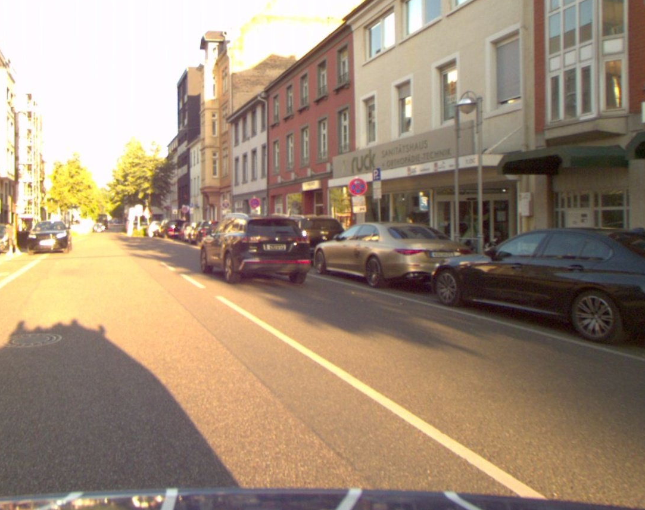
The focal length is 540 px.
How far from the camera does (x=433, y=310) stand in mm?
10864

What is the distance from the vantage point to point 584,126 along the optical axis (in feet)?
43.6

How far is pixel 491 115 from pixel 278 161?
62.1ft

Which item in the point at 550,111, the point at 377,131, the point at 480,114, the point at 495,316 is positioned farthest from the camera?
the point at 377,131

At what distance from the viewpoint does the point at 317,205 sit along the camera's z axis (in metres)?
32.8

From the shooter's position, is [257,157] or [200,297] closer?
[200,297]

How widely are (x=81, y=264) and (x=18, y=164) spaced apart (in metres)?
45.4

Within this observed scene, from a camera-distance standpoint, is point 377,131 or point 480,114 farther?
point 377,131

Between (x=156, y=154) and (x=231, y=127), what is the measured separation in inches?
550

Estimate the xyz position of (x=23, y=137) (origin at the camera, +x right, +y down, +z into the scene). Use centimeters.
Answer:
(-3381, -1320, 5470)

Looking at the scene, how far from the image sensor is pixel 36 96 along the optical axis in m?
56.0

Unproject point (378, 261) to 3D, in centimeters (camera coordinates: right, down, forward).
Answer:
(104, 12, 1276)

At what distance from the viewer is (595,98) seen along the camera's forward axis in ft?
42.7

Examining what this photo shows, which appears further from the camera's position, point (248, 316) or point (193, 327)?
point (248, 316)

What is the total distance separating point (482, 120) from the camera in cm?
1390

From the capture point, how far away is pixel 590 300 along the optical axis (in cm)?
816

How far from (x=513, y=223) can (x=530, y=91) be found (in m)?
4.46

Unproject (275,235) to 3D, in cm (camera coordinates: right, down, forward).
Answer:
(-108, -41, 1162)

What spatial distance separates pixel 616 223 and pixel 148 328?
12299mm

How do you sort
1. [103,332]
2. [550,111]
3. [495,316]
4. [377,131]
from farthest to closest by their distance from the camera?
[377,131], [550,111], [495,316], [103,332]

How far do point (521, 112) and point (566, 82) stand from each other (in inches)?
71.4

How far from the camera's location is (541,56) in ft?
48.4

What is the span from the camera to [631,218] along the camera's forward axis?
1307 cm
